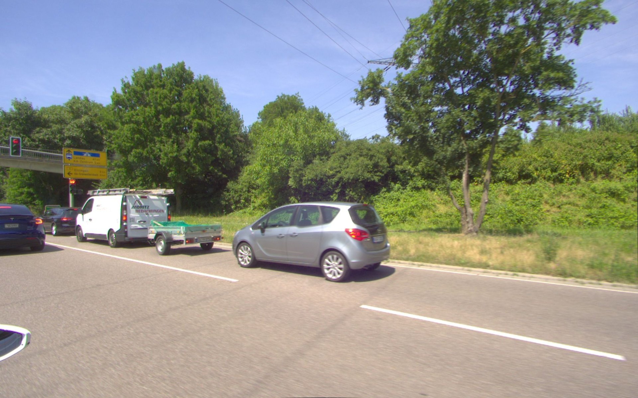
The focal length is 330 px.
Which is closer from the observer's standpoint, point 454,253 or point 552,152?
point 454,253

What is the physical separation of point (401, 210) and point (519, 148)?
29.2 ft

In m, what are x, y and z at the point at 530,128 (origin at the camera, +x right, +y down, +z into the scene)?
(6.27, -2.20, 9.67)

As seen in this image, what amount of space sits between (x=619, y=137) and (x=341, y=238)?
2005 cm

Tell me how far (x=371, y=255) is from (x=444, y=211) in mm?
12467

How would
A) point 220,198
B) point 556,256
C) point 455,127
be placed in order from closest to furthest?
1. point 556,256
2. point 455,127
3. point 220,198

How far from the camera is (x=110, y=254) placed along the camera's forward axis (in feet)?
33.3

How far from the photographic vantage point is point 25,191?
4293cm

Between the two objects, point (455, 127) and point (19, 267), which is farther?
point (455, 127)

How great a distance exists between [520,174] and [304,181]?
1307 centimetres

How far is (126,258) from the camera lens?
939 centimetres

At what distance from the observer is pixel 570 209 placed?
15052 millimetres

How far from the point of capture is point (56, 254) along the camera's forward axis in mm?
9950

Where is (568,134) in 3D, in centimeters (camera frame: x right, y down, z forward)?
(1584, -431, 2074)

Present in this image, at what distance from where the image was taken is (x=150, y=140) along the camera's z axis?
3067 centimetres

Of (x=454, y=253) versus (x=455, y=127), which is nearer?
(x=454, y=253)

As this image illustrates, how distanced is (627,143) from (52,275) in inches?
977

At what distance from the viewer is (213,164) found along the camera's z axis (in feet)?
100

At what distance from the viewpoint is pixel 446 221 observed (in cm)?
1652

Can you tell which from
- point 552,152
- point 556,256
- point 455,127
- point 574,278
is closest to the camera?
point 574,278

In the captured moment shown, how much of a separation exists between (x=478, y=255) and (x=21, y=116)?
47437 millimetres

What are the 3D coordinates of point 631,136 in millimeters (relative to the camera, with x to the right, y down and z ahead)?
(17741, -3785, 18572)

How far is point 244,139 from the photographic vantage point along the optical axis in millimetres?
38350
